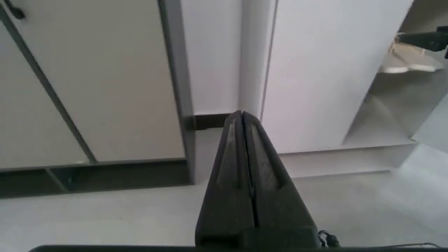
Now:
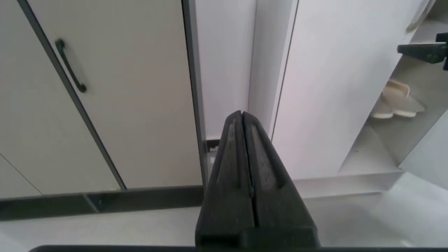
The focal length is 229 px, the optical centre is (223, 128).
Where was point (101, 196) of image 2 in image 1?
[70, 173]
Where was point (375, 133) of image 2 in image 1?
[382, 104]
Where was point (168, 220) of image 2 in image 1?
[147, 201]
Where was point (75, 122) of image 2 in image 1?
[22, 69]
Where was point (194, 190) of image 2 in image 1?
[178, 168]
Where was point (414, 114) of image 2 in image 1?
[433, 69]
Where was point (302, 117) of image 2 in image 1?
[301, 66]
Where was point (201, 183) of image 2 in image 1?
[184, 156]
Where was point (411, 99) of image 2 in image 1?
[427, 57]
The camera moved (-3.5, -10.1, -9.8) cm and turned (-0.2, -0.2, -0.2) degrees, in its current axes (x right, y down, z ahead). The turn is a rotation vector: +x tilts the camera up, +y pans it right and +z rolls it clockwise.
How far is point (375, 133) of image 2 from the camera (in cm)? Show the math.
In image 1: (382, 104)
Lens distortion: small
Corrected for the turn = (382, 104) rotated by (0.2, 0.2, 0.2) degrees = (383, 104)
Parallax in y = 104 - 133 = -29 px
Pixels from centre = 104 - 128 = -24 px
Depth = (focal length * move down - pixels from centre * move ahead) / parallax = (229 * (-10.1) - (-24) * (-9.8)) / (-29) = (-2312.9 - 235.2) / (-29) = -2548.1 / (-29) = 87.9 cm
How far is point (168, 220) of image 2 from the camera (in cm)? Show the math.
In image 1: (147, 201)
Lens distortion: small
Corrected for the turn = (147, 201) rotated by (0.2, 0.2, 0.2) degrees = (148, 200)
Parallax in x = 148 - 168 = -20 px
Pixels from centre = 148 - 223 = -75 px
Depth = (focal length * move right - pixels from centre * move ahead) / parallax = (229 * (-3.5) - (-75) * (-9.8)) / (-20) = (-801.5 - 735) / (-20) = -1536.5 / (-20) = 76.8 cm
